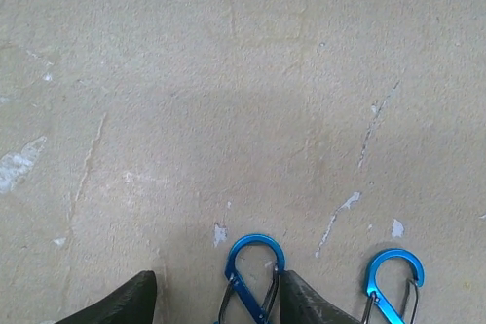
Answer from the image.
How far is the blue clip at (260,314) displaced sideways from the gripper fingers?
right by 1.7 centimeters
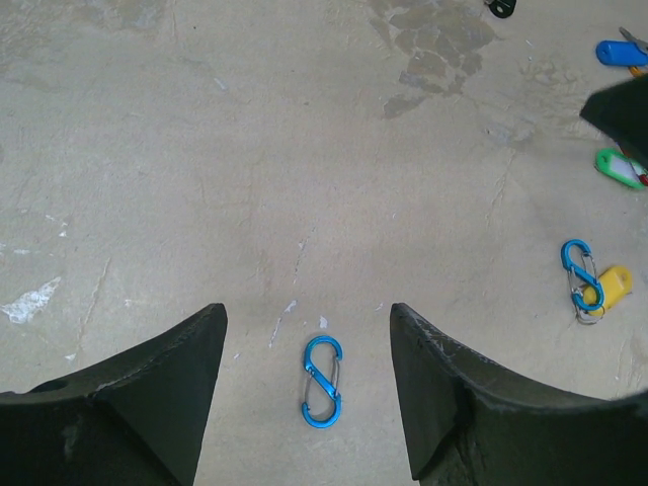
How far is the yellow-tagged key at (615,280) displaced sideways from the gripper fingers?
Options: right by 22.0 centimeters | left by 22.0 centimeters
right by 22.0 centimeters
